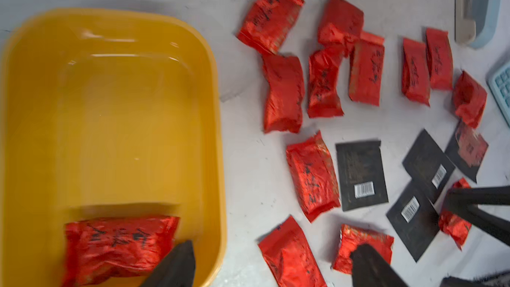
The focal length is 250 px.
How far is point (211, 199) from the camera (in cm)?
26.5
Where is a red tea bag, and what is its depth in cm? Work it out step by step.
Position in the image: (271, 18)
Opposite edges: (252, 6), (289, 29)
Apparent size = √((289 − 252)² + (29 − 6)²) = 44 px
Physical size ≈ 5.5 cm
Depth = focal length × physical size / apparent size = 250 × 5.5 / 44 = 31.2 cm
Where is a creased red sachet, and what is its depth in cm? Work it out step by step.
Position in the image: (281, 67)
Opposite edges: (267, 94), (304, 93)
Apparent size = √((304 − 267)² + (94 − 93)²) = 37 px
Physical size ≈ 4.9 cm
Depth = focal length × physical size / apparent size = 250 × 4.9 / 37 = 33.1 cm
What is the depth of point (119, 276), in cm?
24.1
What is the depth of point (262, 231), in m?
0.309
